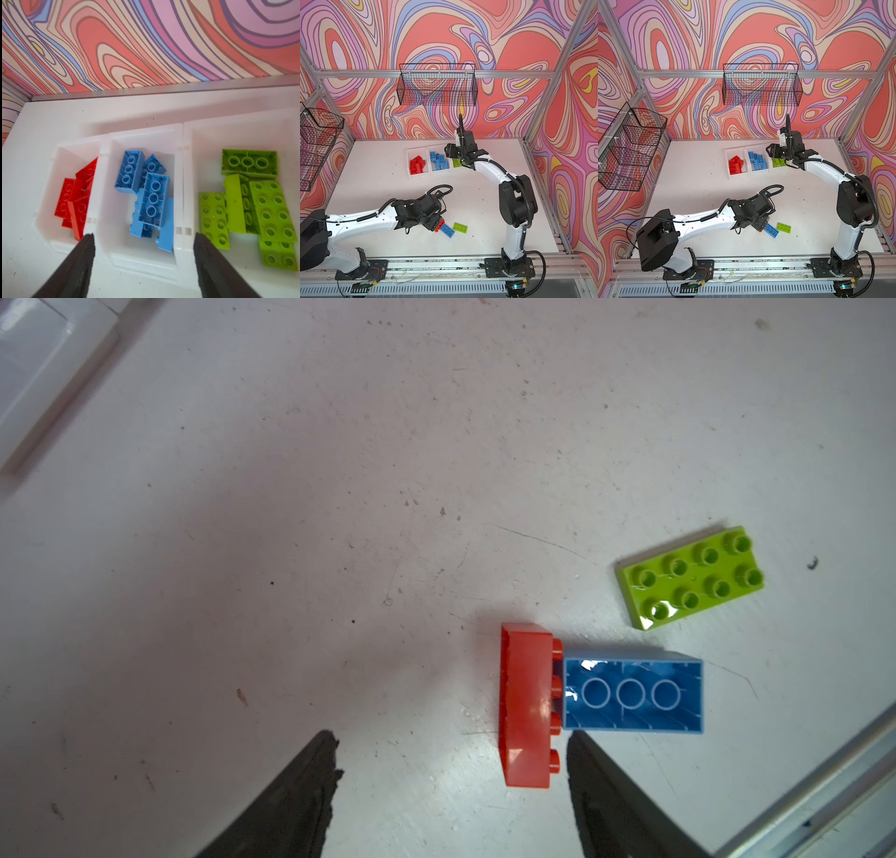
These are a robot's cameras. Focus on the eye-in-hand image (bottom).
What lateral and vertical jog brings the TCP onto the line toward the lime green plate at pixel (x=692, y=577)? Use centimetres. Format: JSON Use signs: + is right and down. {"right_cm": 12.2, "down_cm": -1.5}
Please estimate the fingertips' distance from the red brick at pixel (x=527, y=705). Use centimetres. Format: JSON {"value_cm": 5.6}
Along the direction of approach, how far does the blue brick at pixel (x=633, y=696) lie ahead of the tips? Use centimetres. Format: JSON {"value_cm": 4.6}
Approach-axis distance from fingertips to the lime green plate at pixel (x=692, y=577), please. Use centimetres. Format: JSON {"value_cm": 7.6}
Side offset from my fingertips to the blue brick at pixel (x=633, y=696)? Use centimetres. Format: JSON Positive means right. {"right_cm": 8.7}
